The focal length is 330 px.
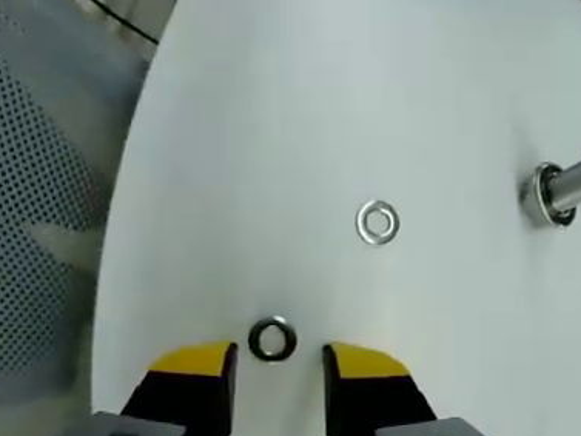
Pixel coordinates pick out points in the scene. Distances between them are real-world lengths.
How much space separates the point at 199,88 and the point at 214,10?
0.062 m

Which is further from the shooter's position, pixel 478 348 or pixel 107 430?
pixel 478 348

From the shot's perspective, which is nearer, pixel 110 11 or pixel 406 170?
pixel 406 170

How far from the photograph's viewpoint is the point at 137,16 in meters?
0.506

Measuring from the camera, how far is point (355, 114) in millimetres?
150

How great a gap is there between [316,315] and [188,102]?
115mm

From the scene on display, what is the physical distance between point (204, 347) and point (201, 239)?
5.0cm

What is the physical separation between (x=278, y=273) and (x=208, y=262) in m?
0.029

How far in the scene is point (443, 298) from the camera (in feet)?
0.433

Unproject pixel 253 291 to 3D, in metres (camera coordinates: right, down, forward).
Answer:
(-0.015, 0.030, 0.129)

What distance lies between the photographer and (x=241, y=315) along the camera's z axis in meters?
0.127

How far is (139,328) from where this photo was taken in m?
0.123

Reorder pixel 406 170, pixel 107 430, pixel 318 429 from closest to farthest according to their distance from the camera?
pixel 107 430
pixel 318 429
pixel 406 170

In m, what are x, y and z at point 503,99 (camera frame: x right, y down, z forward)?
(0.131, -0.070, 0.160)

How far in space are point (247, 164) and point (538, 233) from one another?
158 millimetres

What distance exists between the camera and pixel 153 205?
0.136 metres

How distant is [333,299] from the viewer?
13.0cm

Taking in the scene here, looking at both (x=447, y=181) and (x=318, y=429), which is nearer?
(x=318, y=429)

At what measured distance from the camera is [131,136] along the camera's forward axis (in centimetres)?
14.3

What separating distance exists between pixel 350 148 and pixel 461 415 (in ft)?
0.455

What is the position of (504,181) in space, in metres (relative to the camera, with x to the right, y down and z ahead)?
(0.115, -0.018, 0.147)

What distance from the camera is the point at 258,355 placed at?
4.82 inches

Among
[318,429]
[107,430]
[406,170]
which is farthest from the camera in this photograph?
[406,170]
